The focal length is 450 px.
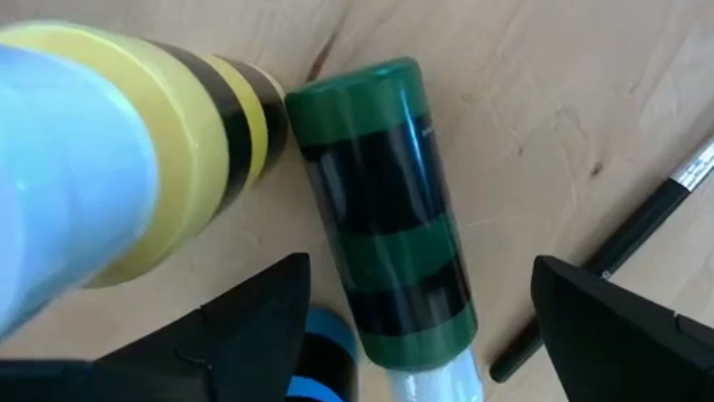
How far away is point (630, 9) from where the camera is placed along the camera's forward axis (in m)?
0.119

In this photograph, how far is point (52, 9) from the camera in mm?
122

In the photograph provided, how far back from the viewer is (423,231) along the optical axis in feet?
0.349

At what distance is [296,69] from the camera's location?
0.125 metres

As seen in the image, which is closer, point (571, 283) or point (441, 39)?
point (571, 283)

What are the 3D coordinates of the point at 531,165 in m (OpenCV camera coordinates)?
(0.052, -0.010, 0.132)

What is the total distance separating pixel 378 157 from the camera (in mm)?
102

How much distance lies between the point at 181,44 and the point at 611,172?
12.9cm

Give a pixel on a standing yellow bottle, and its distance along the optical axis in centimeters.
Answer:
[93,177], 4.4 centimeters

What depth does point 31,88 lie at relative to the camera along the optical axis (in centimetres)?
4.1

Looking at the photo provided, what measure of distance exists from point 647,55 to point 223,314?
129mm

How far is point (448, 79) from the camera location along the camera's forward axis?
12.5 cm

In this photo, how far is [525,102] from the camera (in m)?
0.127

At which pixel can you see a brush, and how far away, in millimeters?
[654,219], 131 millimeters

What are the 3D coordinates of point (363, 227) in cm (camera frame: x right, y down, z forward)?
(0.2, 0.6, 10.6)

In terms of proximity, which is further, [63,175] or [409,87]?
[409,87]

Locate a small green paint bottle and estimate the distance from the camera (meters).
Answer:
[381,219], 0.105 meters

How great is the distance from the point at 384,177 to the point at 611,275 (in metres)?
0.085

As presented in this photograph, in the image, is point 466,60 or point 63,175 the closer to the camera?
point 63,175

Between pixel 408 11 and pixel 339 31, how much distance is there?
0.019 meters
